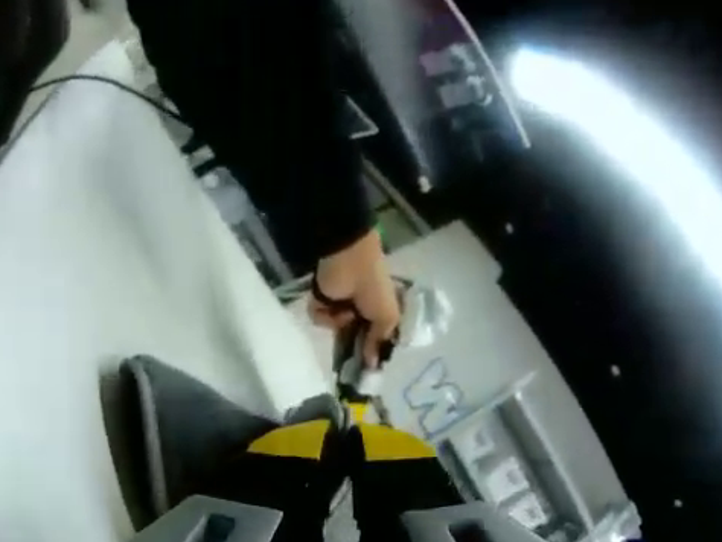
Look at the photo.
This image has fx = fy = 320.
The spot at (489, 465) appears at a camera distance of 1925 millimeters.
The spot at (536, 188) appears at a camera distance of 2639 millimeters.
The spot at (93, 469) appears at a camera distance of 74 millimeters.
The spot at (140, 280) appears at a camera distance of 197 millimeters.
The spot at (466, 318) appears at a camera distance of 3185 millimeters.
